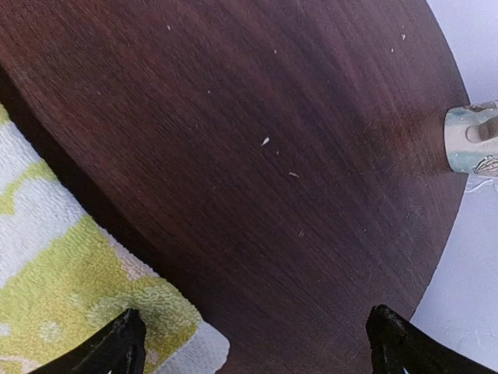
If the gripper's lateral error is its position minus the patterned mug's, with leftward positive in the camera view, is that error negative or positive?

positive

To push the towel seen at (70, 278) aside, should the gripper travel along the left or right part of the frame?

left

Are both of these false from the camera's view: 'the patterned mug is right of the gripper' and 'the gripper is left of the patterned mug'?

no

